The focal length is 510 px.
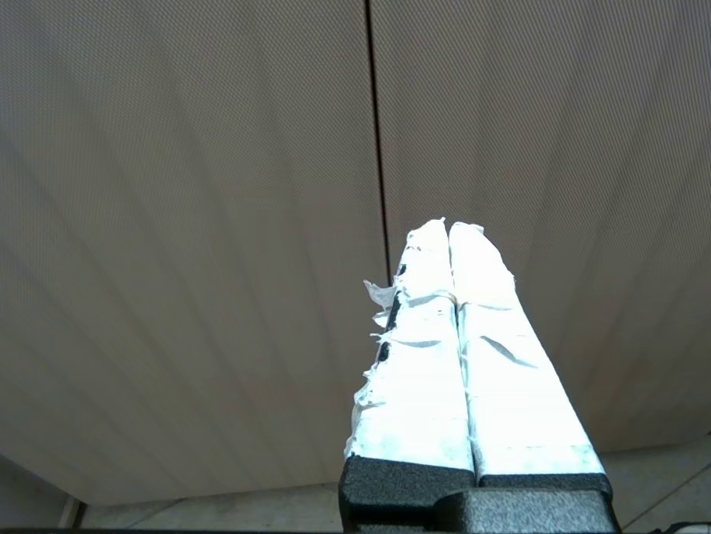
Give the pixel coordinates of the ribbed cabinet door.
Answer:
(140, 218)

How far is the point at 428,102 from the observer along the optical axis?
41.9 cm

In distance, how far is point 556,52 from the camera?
394 mm

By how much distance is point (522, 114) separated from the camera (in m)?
0.43

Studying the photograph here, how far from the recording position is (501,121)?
1.422 ft

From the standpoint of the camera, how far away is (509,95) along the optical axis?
419mm
